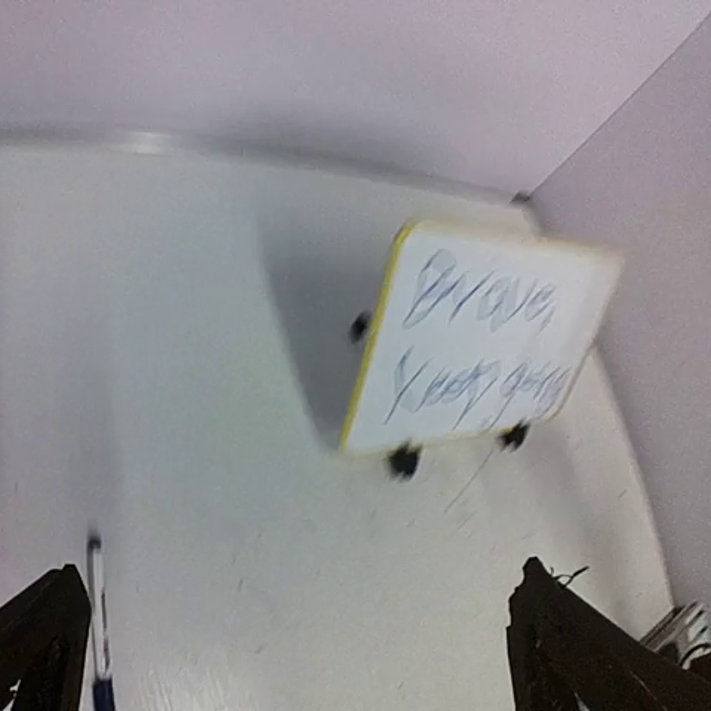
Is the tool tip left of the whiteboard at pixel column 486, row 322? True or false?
true
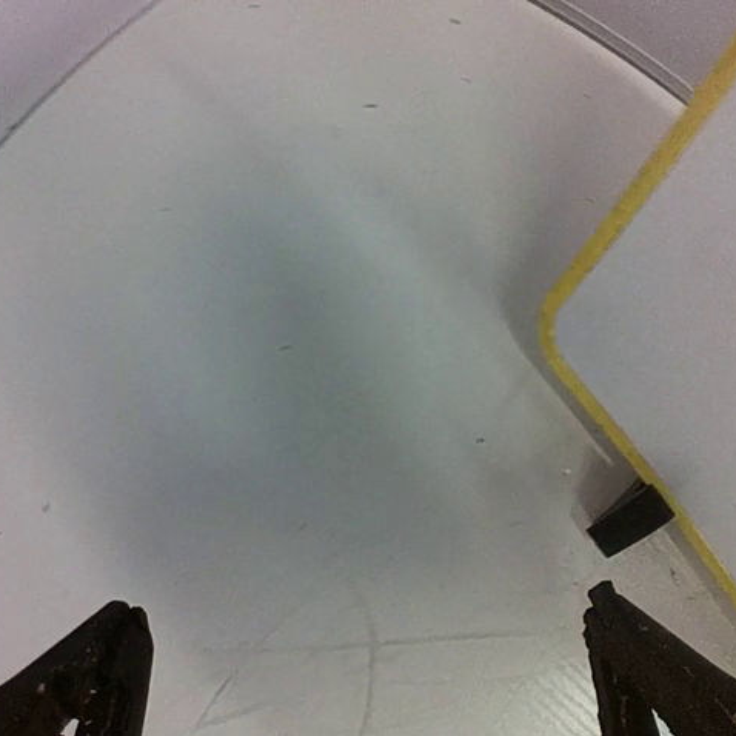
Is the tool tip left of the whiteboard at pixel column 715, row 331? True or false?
true
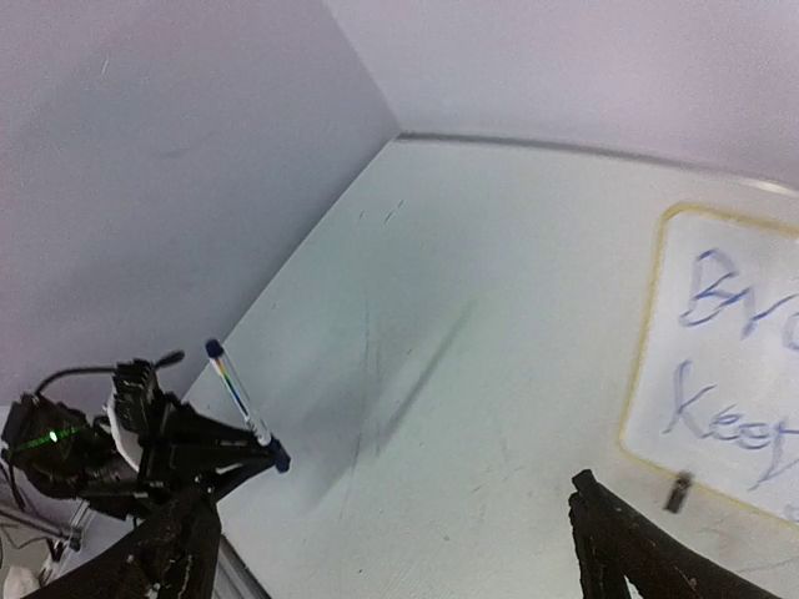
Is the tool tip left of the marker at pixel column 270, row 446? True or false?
false
